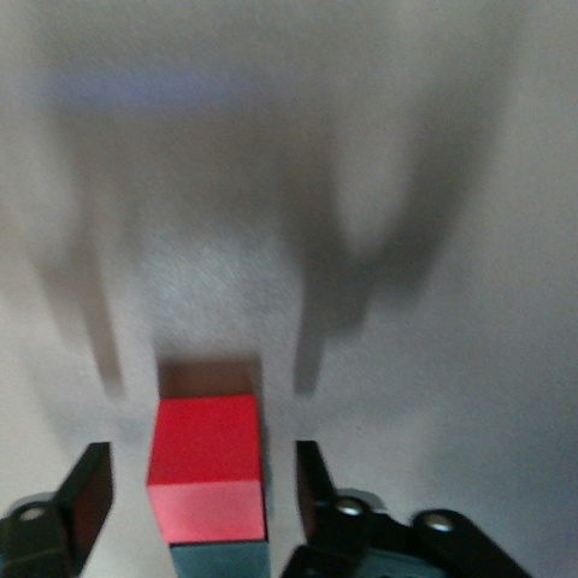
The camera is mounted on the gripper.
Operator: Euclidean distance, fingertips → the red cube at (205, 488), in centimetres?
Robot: 2.5 centimetres.
